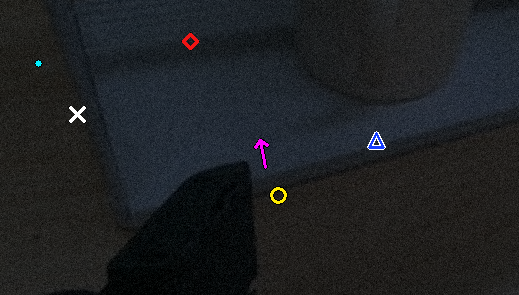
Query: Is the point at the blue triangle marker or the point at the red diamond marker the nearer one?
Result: point at the blue triangle marker
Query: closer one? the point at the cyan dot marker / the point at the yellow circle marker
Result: point at the yellow circle marker
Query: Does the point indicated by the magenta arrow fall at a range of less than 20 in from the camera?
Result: Yes.
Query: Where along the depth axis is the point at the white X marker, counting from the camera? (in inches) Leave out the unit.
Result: 11
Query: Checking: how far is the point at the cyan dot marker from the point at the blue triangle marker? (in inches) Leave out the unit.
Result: 7
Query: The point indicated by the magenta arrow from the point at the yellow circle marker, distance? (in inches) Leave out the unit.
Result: 1
